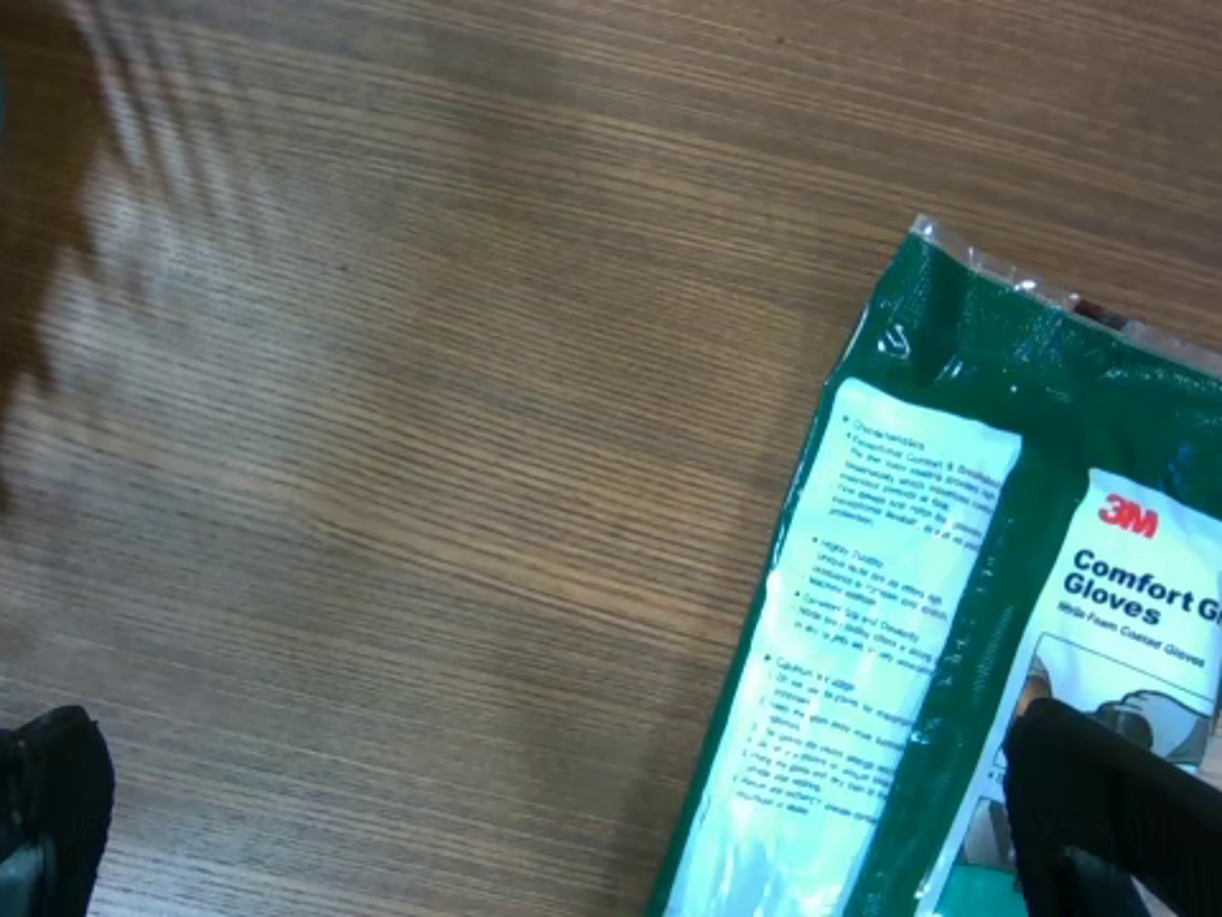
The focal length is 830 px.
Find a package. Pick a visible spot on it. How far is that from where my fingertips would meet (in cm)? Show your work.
Where the fingertips would meet: pixel (568, 753), depth ≈ 9.5 cm
Package: pixel (1042, 518), depth ≈ 22.1 cm
Forward = object depth - fingertip depth = 22.1 - 9.5 = 12.6 cm
Right of the fingertips ≈ 12.6 cm
Down from the fingertips ≈ -1.8 cm
Straight-line distance = √(forward² + right² + down²) = √(12.6² + 12.6² + (-1.8)²) = 17.9 cm
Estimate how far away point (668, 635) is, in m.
0.230
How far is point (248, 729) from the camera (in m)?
0.225
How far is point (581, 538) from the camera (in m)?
0.230
